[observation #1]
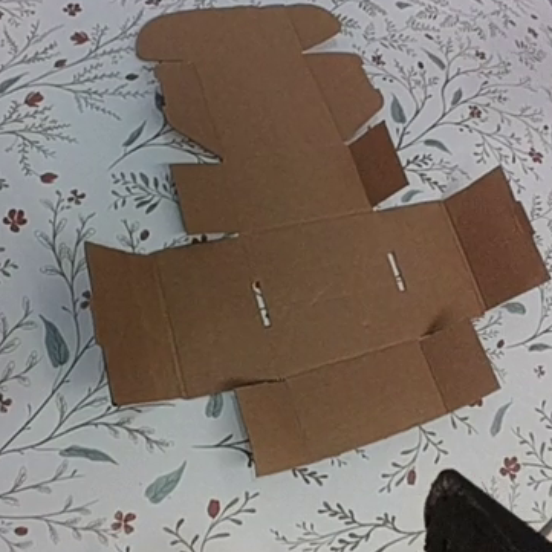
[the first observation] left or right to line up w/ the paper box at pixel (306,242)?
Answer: right
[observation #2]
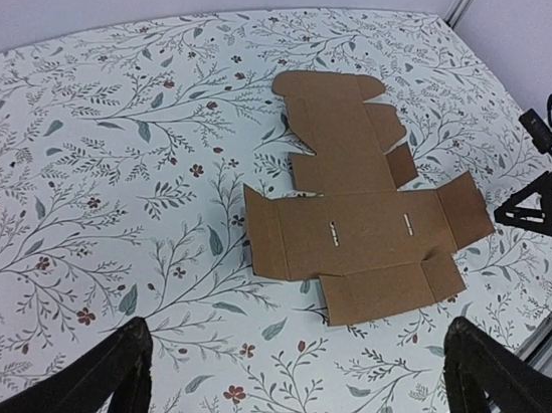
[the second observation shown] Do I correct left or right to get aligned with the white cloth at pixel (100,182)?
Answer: left
